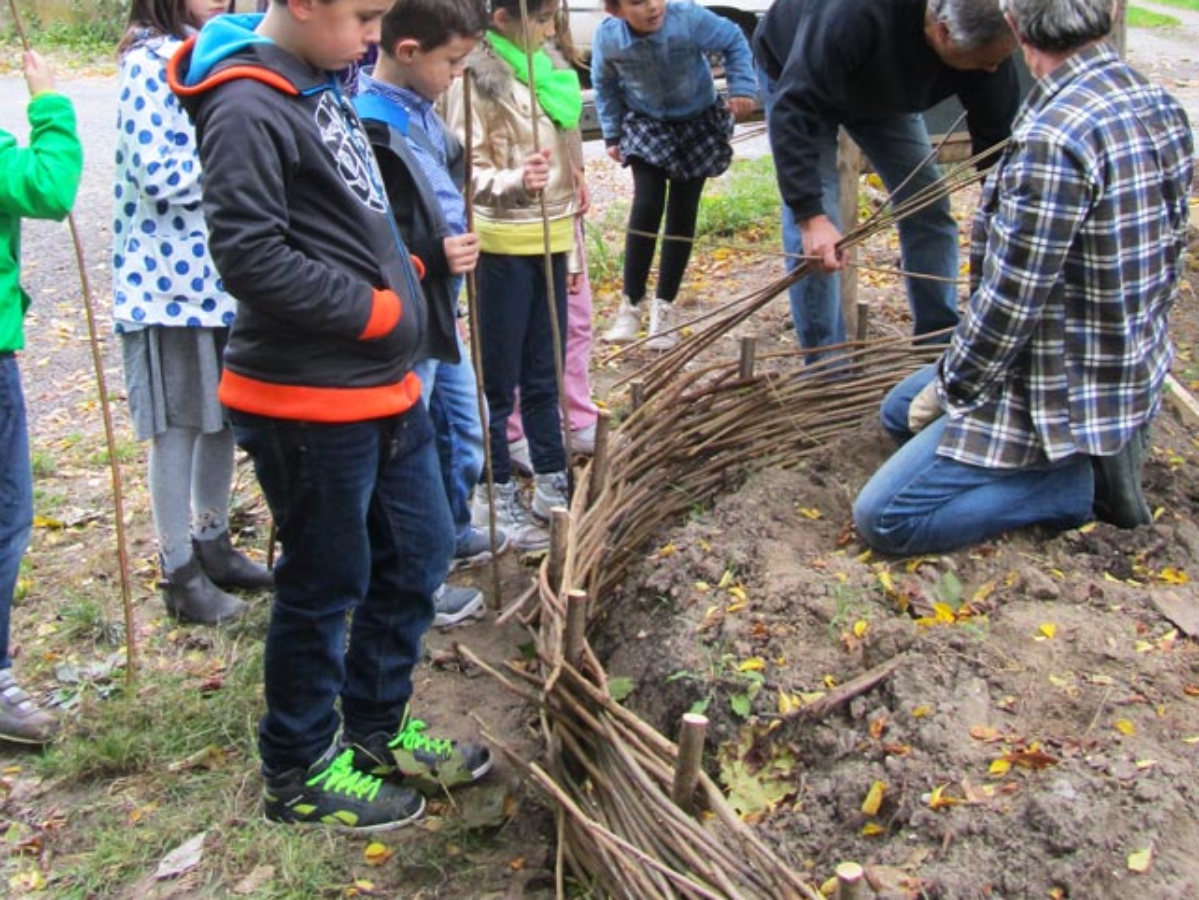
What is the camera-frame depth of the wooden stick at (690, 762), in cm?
204.5
